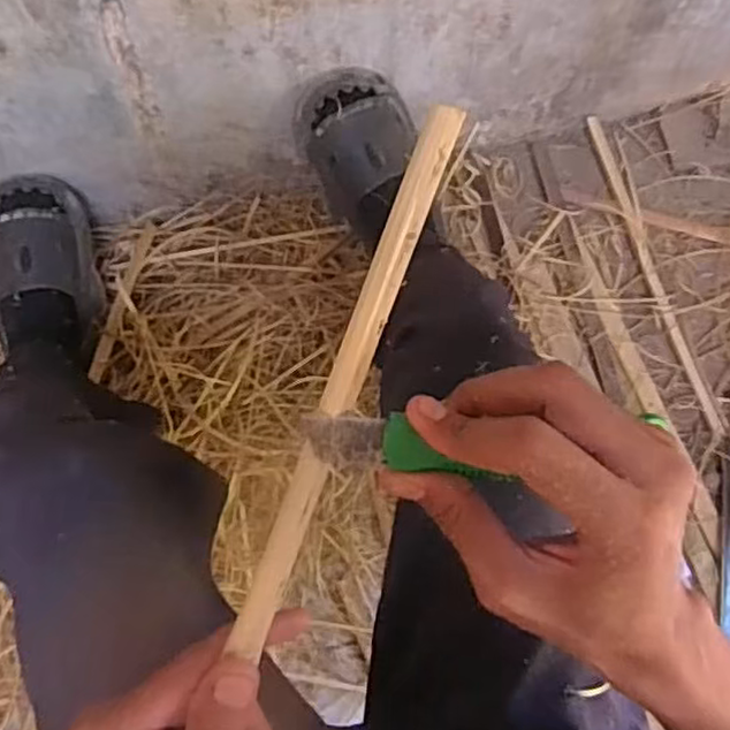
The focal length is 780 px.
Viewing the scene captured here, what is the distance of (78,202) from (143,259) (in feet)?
0.347

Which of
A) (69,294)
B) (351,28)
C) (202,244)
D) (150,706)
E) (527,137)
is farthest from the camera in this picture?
(527,137)

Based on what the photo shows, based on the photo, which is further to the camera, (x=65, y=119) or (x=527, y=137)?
(x=527, y=137)

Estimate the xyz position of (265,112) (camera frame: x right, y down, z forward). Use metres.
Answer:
(-0.116, -0.295, 0.909)

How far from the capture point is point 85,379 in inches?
35.45

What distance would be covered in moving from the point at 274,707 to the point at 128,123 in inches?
24.68

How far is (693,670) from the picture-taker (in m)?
0.323

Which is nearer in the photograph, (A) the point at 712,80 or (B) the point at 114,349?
(B) the point at 114,349

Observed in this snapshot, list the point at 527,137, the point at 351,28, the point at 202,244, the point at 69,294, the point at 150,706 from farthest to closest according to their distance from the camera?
the point at 527,137 → the point at 202,244 → the point at 69,294 → the point at 351,28 → the point at 150,706

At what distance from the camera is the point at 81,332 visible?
0.917 m

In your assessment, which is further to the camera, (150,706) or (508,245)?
(508,245)

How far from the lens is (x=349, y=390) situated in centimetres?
27.5

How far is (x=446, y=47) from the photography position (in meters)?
0.877

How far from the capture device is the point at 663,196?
106.0 cm

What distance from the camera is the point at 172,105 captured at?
85.9 cm

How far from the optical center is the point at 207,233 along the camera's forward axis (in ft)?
3.329

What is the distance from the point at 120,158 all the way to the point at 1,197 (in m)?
0.141

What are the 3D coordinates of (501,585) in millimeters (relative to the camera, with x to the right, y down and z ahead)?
(51, 83, 292)

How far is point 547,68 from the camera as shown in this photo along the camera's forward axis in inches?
37.75

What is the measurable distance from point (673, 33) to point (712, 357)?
1.323ft

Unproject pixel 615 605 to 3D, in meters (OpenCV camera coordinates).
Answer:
(0.091, 0.087, 0.282)

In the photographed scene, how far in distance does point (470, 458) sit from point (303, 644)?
0.682 metres

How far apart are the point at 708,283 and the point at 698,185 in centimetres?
14.7
